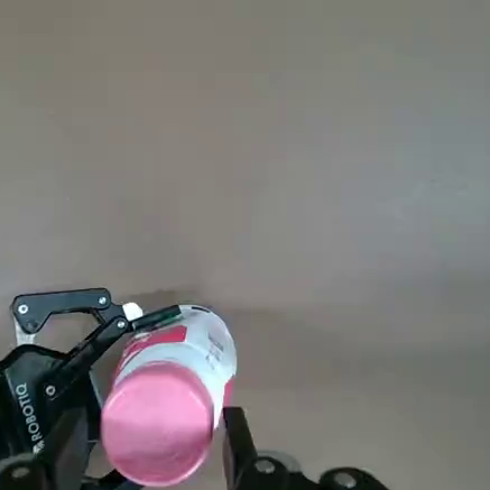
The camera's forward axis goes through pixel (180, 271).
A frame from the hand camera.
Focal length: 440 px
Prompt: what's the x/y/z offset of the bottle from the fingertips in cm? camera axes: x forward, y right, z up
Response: (-1.0, 0.5, 1.4)

